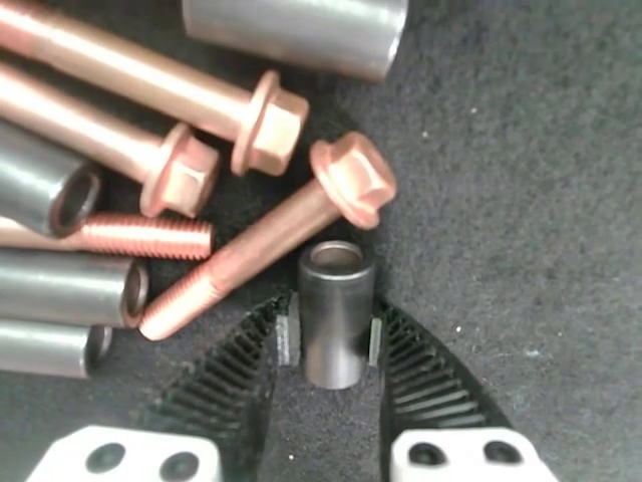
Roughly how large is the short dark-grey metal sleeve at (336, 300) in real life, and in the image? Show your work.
Actual size ≈ 3.9 cm
Edges: (336, 241), (336, 389)
Size in the image = 389 - 241 = 148 px
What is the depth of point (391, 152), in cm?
10.7
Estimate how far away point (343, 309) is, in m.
0.108
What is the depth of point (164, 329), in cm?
12.7
